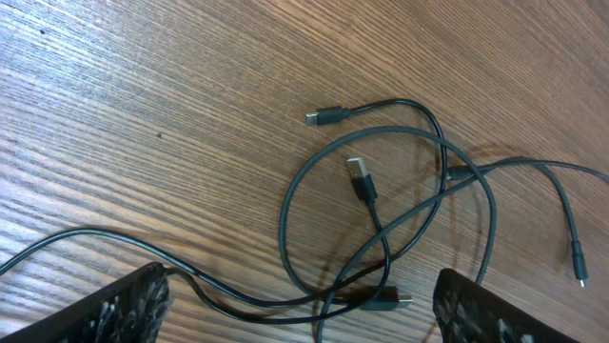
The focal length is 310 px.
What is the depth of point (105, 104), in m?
0.157
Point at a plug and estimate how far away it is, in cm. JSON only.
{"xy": [330, 114], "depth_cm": 19.2}
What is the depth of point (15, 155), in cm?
14.8
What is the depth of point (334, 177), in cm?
20.2
